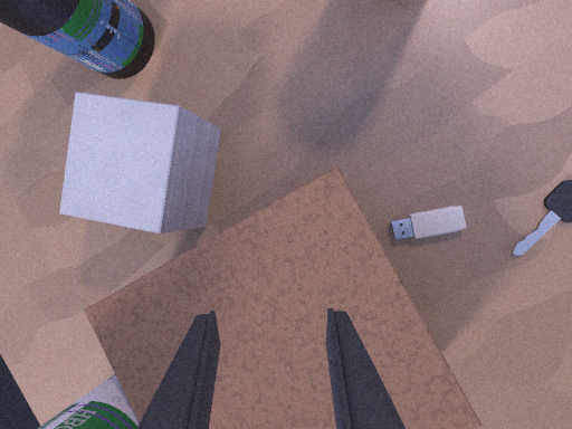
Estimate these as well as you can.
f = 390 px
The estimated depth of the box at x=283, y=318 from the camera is 180mm.
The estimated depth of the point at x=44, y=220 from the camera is 297mm.
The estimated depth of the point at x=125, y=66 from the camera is 265mm.
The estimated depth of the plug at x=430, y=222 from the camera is 237mm.
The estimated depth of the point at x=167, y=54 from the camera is 275mm.
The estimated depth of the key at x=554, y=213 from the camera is 229mm.
